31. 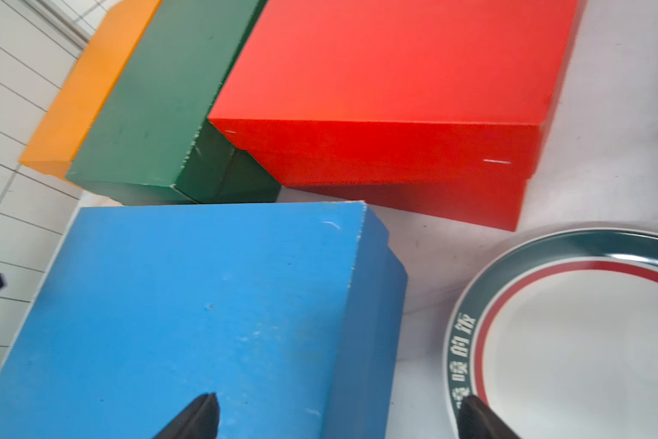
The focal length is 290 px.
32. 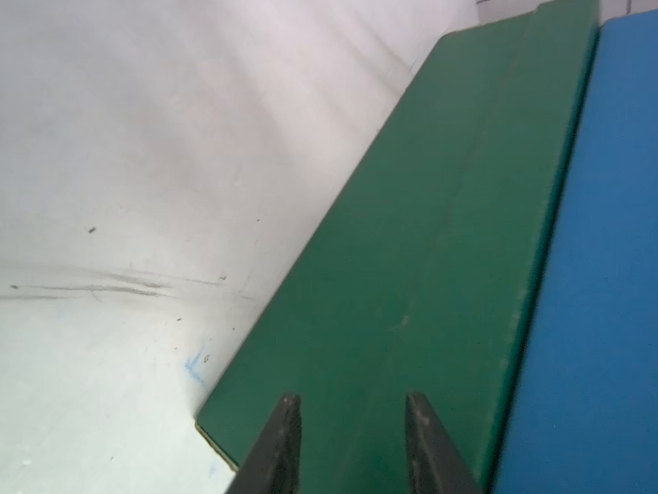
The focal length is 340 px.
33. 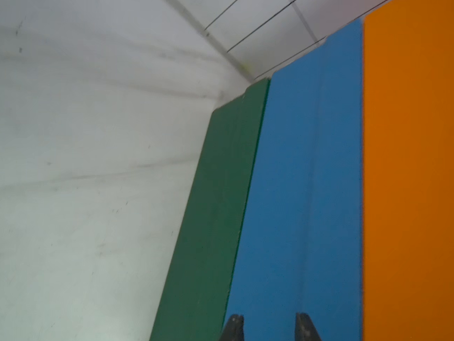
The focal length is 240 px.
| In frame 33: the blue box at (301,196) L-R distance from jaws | Right by 4 centimeters |
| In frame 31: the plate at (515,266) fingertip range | 17 centimeters |
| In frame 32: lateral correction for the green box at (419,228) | Right |
